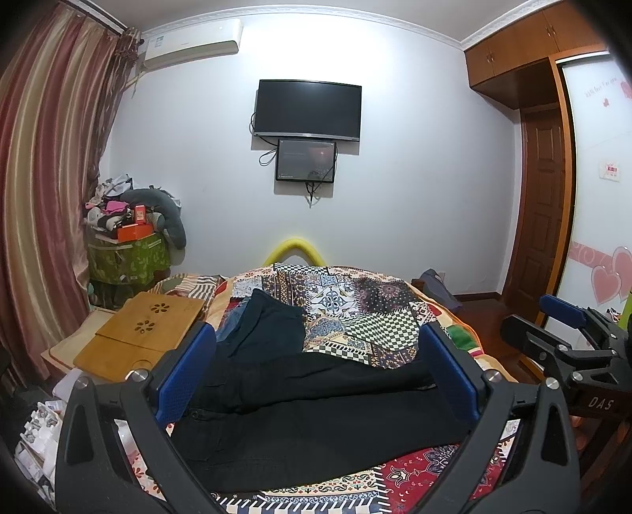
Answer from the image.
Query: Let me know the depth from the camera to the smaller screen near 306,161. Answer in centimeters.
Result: about 153.8 cm
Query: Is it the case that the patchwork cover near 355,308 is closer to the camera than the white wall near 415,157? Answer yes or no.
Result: yes
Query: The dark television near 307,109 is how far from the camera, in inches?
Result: about 56.5 in
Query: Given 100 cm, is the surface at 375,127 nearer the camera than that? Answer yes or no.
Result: no
